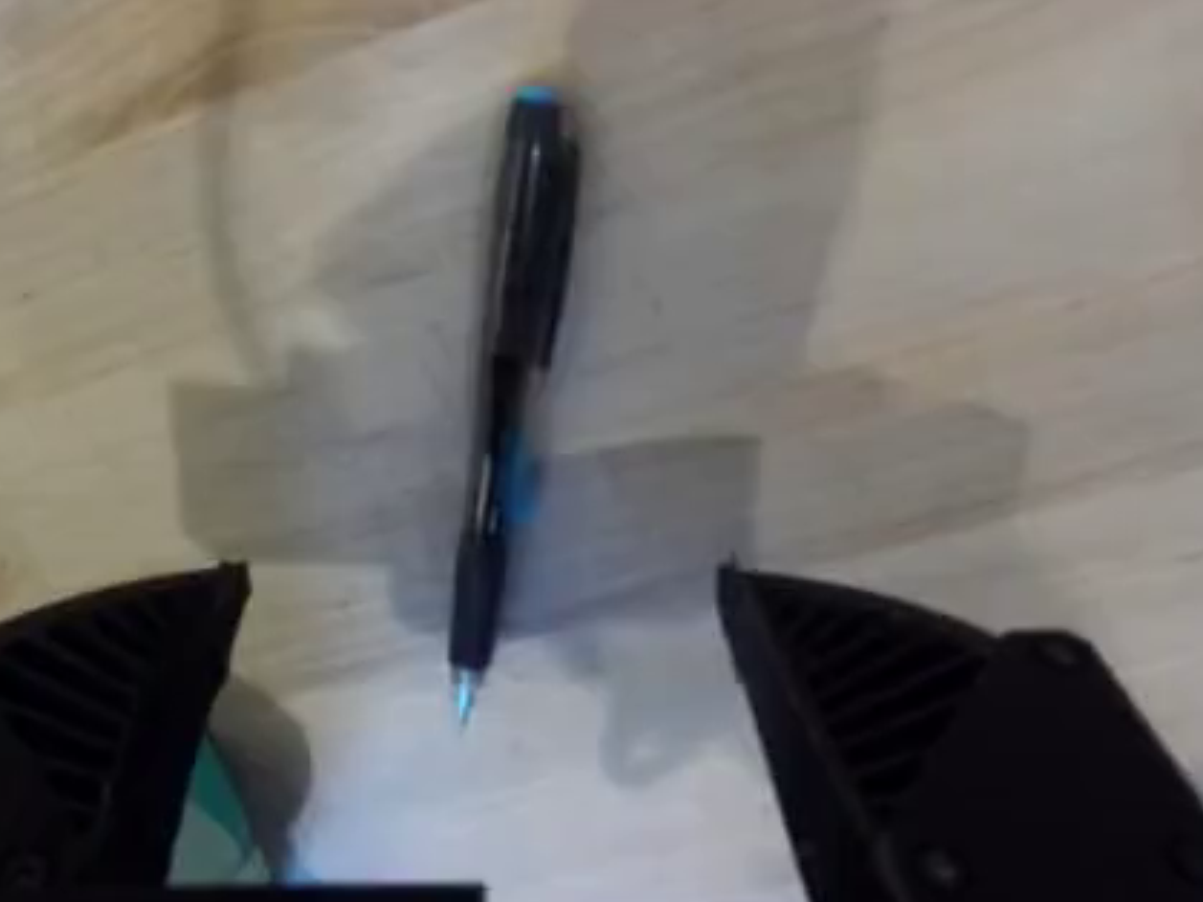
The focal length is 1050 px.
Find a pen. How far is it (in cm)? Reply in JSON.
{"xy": [538, 170], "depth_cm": 20.7}
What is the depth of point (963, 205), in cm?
21.1
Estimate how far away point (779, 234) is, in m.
0.216
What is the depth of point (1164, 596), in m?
0.238
